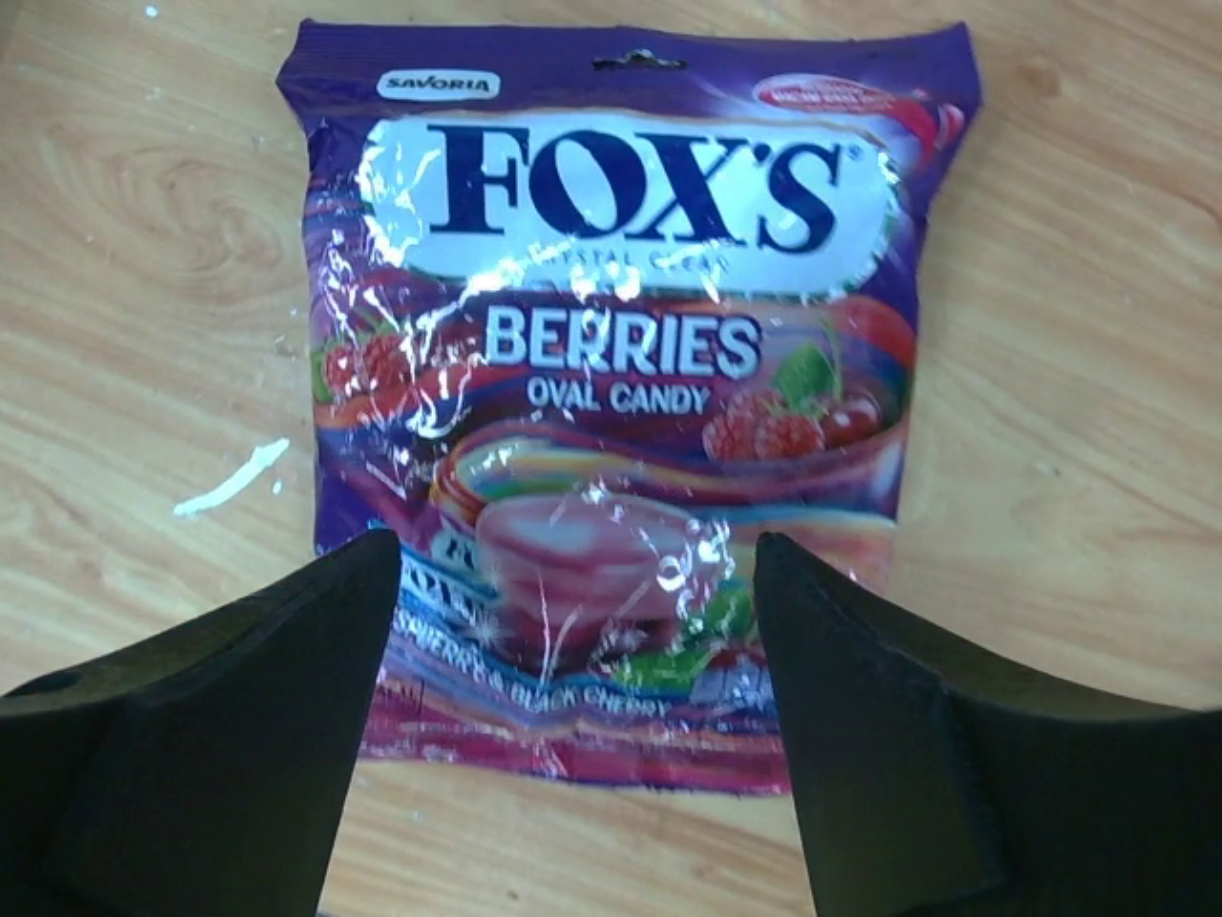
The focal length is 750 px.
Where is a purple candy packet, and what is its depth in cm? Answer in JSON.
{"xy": [613, 258], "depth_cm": 13.9}
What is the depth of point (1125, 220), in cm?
16.2
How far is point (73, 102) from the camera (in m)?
0.16
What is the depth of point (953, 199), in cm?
16.2
